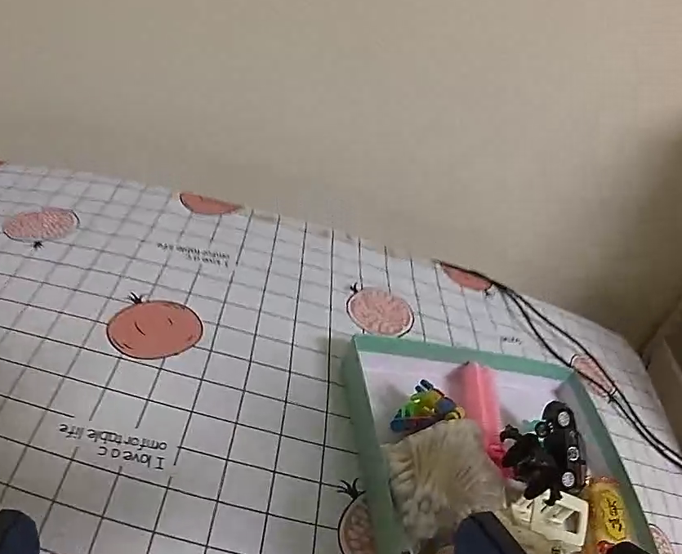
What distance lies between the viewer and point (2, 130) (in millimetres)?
503

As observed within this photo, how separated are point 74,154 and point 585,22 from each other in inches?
23.85

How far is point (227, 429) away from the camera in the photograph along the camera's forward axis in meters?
0.294

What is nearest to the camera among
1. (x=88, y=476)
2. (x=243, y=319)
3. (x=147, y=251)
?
(x=88, y=476)

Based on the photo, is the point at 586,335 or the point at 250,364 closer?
the point at 250,364

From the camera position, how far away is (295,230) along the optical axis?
0.524m

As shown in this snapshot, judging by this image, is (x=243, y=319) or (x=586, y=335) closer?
(x=243, y=319)

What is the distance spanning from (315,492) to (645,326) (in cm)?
61.3

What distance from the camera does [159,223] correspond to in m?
0.461

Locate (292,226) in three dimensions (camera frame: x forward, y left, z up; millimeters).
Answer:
(527, 49, 53)

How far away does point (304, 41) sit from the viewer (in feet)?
1.603

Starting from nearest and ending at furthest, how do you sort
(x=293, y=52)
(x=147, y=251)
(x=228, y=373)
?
(x=228, y=373) → (x=147, y=251) → (x=293, y=52)

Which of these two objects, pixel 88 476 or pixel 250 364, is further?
pixel 250 364

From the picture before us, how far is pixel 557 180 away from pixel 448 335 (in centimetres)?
26.1

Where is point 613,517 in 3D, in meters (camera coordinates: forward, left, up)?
(0.300, -0.210, -0.160)

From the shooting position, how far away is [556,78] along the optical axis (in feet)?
1.646

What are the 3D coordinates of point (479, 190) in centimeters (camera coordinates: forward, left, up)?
(57.2, -16.3, 10.4)

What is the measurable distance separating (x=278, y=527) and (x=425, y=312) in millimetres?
272

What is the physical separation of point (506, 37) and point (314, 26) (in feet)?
0.665

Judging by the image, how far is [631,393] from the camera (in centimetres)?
50.0

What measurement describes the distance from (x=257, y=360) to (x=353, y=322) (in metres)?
0.104

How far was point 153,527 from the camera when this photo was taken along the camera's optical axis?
0.224 metres

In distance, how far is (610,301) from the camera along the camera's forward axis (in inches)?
25.20
